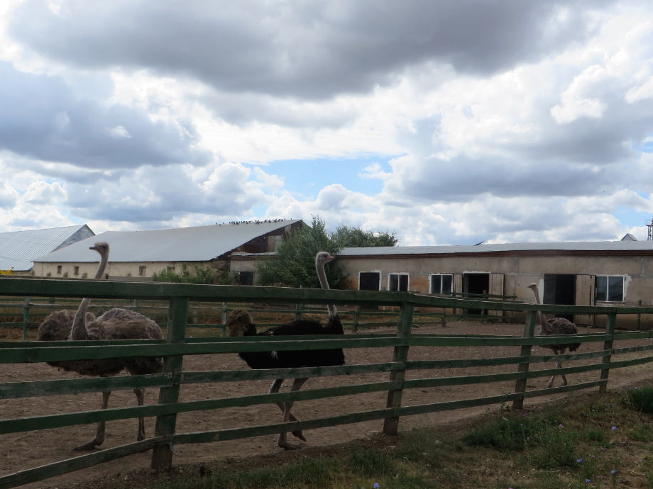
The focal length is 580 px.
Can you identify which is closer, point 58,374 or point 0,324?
point 58,374

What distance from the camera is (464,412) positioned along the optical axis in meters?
7.09

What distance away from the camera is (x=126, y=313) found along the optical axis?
19.6 ft

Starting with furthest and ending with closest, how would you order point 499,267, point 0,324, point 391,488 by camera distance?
point 499,267
point 0,324
point 391,488

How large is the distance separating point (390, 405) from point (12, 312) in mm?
15817

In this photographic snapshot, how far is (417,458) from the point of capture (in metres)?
4.55

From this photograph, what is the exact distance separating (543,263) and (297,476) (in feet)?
67.4

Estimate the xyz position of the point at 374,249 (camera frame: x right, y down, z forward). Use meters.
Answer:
(2.31, 0.28, 28.40)

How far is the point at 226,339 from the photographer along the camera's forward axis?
4.13m

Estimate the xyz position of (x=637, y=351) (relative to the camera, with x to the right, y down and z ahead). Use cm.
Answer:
(474, 165, 901)

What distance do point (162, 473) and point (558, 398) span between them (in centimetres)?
552

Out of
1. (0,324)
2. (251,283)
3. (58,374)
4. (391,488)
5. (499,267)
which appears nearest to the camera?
(391,488)

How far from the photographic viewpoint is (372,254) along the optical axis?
26.7 metres

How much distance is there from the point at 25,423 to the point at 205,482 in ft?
3.70

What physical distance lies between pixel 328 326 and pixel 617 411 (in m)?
3.66

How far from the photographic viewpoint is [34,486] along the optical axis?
11.9ft

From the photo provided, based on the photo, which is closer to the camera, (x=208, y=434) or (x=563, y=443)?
(x=208, y=434)

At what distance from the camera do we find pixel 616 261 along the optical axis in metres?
21.2

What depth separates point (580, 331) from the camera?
18.3 m

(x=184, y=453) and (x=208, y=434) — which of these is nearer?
(x=208, y=434)

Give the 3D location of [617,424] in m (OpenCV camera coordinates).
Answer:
(3.04, 1.89, 6.13)

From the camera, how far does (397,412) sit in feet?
16.9

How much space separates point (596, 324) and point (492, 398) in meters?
16.0
